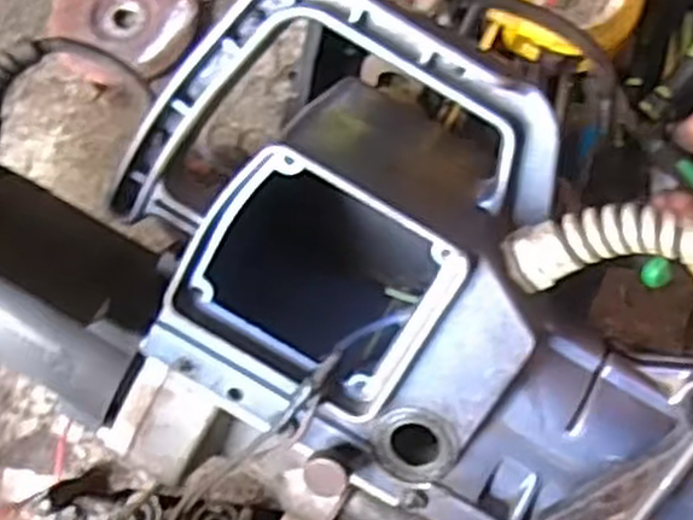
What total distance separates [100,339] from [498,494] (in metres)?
0.191

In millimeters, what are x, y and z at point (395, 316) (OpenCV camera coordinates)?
(22, 24, 390)

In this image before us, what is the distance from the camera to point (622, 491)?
1.200ft

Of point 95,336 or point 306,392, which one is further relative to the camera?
point 95,336

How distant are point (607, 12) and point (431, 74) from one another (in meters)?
0.144

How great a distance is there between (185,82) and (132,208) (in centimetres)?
6.5

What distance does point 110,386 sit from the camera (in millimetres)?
434

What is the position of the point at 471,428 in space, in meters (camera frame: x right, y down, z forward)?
(0.053, 0.070, 0.383)

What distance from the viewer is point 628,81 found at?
49.1 centimetres

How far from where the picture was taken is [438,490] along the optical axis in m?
0.399

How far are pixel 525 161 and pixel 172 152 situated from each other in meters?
0.155

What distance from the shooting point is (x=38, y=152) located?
1.858 feet

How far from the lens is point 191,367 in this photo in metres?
0.401

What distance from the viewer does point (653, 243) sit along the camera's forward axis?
33.4 cm

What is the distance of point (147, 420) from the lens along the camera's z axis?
0.435 meters

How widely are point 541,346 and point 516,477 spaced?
5.9cm

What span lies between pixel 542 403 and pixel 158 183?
7.69 inches

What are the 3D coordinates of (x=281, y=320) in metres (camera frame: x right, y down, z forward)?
(-0.031, 0.029, 0.451)

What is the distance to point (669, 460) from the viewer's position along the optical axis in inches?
14.06

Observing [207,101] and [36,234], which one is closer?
[207,101]
